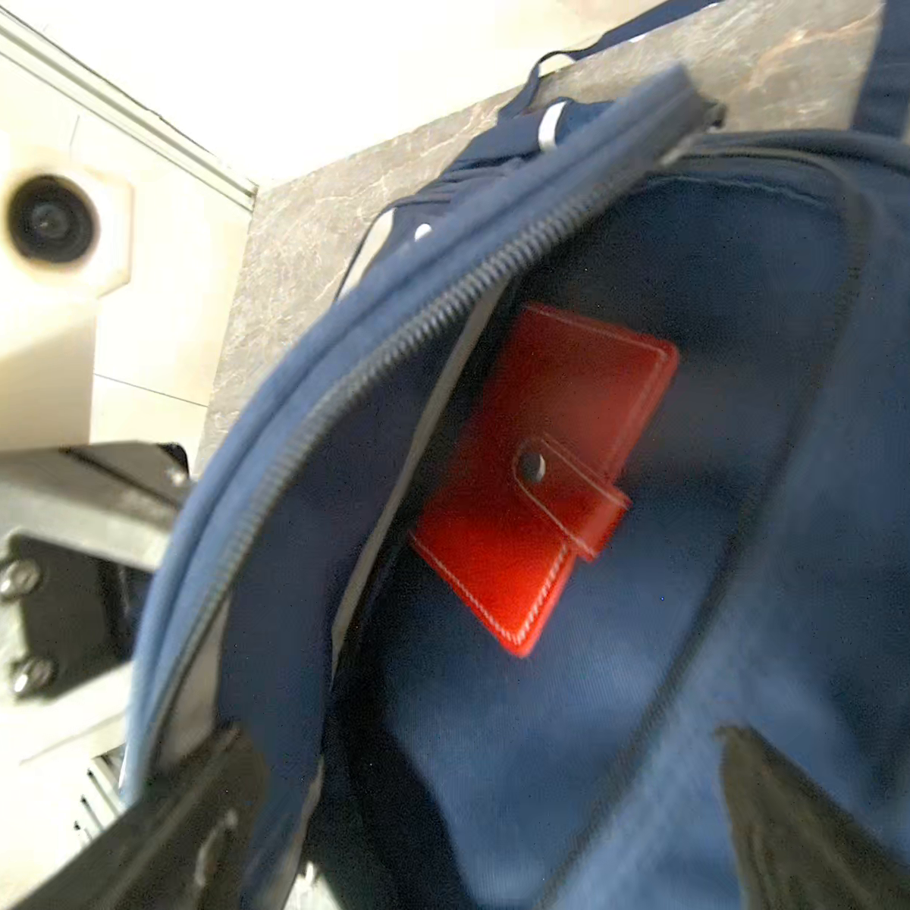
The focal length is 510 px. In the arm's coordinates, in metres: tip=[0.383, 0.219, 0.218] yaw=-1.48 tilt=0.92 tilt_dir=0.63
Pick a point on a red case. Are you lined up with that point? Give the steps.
Red case: at (527, 506)
Going straight down, the gripper lands at: (730, 668)
Offset right in the image ≈ -0.037 m
Offset up in the image ≈ 0.059 m
Image right, in the arm's axes = (cos(yaw), sin(yaw)) = (cos(-1.48), sin(-1.48)) = (0.091, -0.996)
Image up, in the arm's axes = (-sin(yaw), cos(yaw)) = (0.996, 0.091)
Move = offset right · image right + offset up · image up = -0.037 · (0.091, -0.996) + 0.059 · (0.996, 0.091) = (0.055, 0.042) m
Target = tip + move = (0.383, 0.219) + (0.055, 0.042) = (0.438, 0.261) m
Length of the move = √(0.055² + 0.042²) = 0.069 m
Lined up (within 0.02 m)? 0.069 ≥ 0.02, so no
